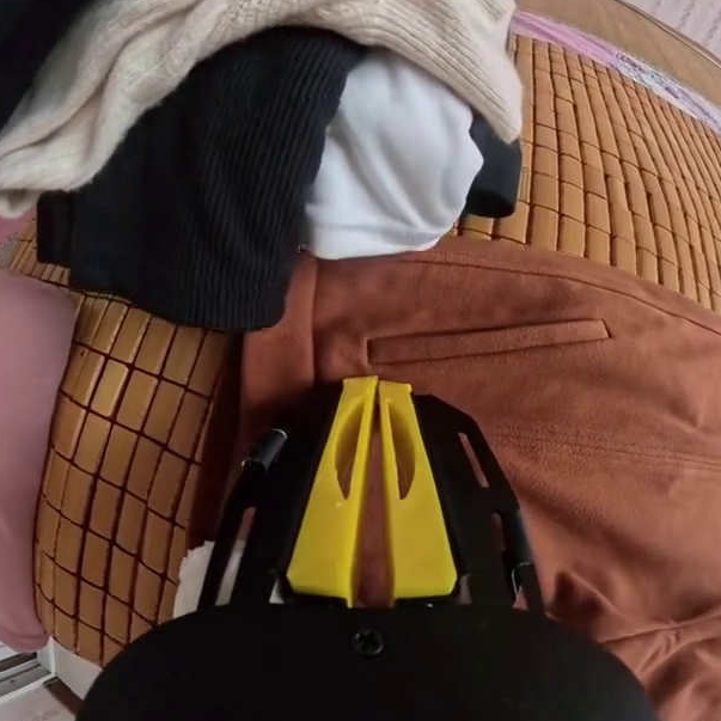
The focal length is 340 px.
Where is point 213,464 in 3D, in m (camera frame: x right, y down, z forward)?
(-0.090, 0.062, 0.188)

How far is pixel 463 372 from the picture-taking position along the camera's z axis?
0.179 m

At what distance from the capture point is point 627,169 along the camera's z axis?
0.249 metres

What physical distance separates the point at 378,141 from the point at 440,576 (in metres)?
0.124

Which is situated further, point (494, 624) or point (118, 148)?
point (118, 148)

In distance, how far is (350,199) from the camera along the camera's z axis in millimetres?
111

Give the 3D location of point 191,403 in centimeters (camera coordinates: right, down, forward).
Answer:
(-10.9, 2.7, 20.2)

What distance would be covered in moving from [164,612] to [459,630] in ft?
0.727

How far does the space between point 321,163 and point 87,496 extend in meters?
0.256

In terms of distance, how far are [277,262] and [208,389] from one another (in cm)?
12.4

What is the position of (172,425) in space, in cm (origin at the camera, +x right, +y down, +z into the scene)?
(-12.3, 4.1, 19.9)

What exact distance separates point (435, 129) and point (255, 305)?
0.294 feet

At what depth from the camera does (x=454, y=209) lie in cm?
12.3

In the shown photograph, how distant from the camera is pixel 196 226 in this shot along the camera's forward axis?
0.099m

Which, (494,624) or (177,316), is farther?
(177,316)

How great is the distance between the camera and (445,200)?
4.64 inches

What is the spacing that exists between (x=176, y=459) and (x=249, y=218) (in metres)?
0.163

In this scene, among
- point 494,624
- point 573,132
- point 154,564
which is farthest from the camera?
point 573,132

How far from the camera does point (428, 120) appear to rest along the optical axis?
9.8cm

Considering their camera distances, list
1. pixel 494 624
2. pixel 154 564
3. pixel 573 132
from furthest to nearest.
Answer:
pixel 573 132
pixel 154 564
pixel 494 624

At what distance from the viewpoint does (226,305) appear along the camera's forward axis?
11.4cm

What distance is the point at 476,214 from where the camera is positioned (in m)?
0.207

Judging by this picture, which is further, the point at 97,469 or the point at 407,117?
the point at 97,469
